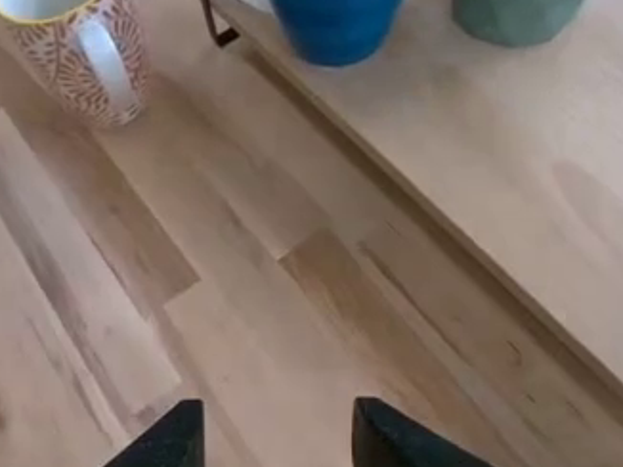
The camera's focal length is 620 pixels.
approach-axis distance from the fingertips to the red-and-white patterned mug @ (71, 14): 29.7 centimetres.
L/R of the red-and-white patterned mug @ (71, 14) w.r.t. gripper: Left.
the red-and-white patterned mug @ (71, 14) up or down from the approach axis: Up.
